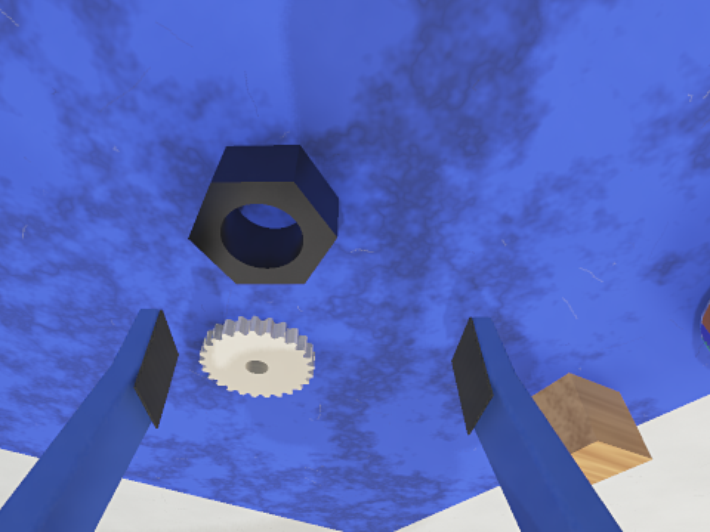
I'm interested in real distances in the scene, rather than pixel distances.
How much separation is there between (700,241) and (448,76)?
0.108 m

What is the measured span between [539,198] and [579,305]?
5.8 centimetres

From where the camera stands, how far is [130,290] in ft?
0.570

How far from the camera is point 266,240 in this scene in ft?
0.486

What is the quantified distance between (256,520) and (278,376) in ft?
0.735

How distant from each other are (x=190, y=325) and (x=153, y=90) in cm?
10.2

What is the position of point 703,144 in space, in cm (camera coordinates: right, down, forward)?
(9.9, -3.5, 13.4)

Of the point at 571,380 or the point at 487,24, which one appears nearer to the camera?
the point at 487,24

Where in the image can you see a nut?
[255,243]

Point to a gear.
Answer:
(262, 345)

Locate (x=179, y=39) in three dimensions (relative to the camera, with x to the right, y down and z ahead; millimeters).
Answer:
(-45, -58, 111)

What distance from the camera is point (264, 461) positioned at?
0.280 meters

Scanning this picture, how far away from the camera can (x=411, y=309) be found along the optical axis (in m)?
0.182

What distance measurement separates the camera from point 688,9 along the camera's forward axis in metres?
0.110

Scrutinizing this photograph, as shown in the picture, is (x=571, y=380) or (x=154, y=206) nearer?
(x=154, y=206)

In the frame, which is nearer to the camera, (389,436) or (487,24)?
(487,24)

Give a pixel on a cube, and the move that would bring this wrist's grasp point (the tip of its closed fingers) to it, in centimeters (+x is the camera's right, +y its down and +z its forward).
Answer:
[593,426], offset (11.1, 4.5, 5.5)

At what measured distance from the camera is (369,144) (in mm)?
132

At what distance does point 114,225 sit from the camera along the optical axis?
15.2 cm

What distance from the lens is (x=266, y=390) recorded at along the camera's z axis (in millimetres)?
209
